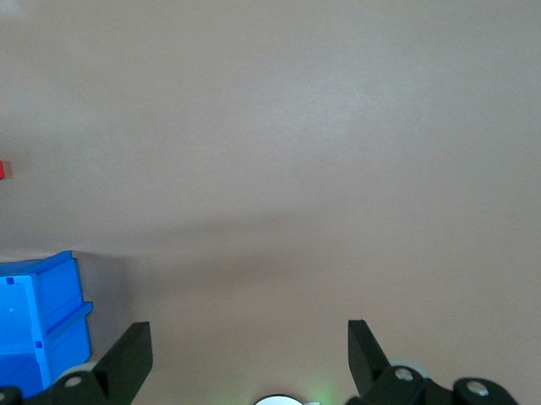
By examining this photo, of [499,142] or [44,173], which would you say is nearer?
[499,142]

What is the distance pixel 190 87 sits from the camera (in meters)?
0.645

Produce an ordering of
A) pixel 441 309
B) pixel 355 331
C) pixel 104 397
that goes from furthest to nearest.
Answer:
pixel 441 309, pixel 355 331, pixel 104 397

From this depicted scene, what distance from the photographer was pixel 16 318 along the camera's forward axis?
2.331ft

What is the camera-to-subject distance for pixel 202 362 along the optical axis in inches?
28.65

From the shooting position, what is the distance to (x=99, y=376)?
113mm

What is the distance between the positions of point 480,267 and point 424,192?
0.640 ft

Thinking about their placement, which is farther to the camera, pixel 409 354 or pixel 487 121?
pixel 409 354

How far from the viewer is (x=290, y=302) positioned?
69.7cm

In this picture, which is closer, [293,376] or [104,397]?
[104,397]

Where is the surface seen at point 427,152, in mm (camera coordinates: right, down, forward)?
(303, -97, 639)

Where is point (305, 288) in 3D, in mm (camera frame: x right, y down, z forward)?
(74, 178, 691)

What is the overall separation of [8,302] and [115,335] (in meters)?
0.233

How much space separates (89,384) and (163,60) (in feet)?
2.127

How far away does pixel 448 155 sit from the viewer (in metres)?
0.638

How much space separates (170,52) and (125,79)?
0.340 feet

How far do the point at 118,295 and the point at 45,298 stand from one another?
5.82 inches

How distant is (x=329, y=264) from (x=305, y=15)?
481mm

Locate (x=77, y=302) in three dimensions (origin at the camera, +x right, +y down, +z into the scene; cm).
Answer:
(-39.9, 20.8, 68.5)

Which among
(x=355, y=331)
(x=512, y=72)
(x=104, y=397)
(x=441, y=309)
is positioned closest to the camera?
(x=104, y=397)

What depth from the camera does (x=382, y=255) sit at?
2.205 ft

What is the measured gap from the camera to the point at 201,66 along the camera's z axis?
2.093 ft

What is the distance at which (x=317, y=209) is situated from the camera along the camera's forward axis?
666 mm
